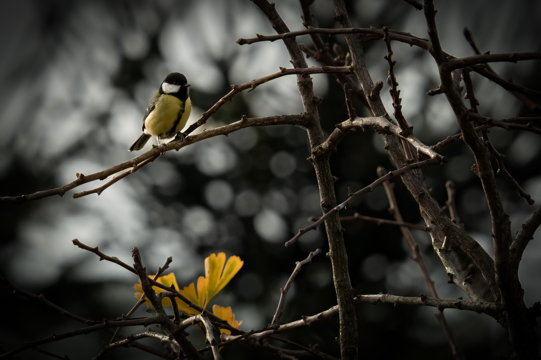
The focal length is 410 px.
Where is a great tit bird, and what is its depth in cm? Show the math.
Location: (166, 110)
Edge pixels: (139, 149), (185, 76)
Size in pixels = sqrt((185 - 139)**2 + (149 - 76)**2) = 86 px
Physical size ~ 12.0 cm
Depth = focal length * physical size / size in pixels = 410 * 12.0 / 86 = 57.2 cm
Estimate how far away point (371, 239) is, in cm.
60.1
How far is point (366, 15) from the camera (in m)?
0.643
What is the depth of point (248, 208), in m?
0.651
